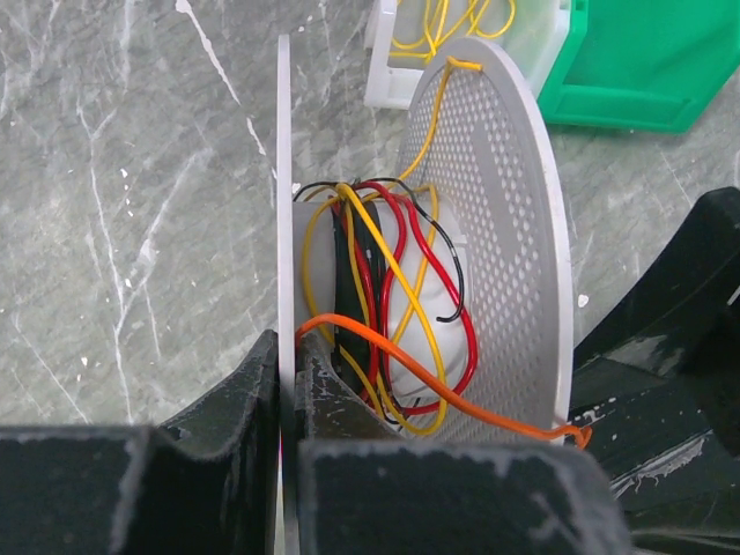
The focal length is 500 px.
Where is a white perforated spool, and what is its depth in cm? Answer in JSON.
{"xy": [487, 164], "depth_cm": 15.6}
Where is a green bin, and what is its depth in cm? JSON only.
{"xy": [651, 57], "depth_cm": 39.0}
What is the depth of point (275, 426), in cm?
10.2
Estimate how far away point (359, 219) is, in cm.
17.3
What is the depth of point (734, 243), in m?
0.15
